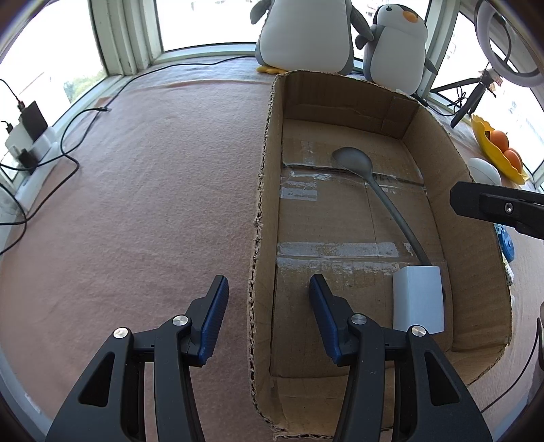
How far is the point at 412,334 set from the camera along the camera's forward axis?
0.061m

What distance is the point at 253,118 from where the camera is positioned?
0.220m

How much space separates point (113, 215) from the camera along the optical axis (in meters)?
0.154

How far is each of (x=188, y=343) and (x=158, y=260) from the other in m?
0.088

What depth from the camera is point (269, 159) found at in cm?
11.3

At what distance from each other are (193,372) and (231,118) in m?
0.246

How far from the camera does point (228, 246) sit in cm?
14.5

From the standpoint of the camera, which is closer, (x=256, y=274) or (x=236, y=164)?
(x=256, y=274)

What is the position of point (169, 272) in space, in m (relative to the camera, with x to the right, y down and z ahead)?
(-0.070, 0.033, 0.134)

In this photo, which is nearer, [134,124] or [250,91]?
[134,124]

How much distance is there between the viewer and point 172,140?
7.85 inches

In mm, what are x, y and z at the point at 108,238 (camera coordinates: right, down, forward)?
(-139, 10, 143)

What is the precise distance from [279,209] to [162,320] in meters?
0.117

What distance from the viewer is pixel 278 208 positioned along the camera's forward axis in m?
0.157

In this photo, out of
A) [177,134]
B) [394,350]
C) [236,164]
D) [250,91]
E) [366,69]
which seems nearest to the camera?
[394,350]

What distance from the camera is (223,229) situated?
15.1cm

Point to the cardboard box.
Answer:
(268, 190)

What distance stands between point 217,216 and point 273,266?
2.45 inches
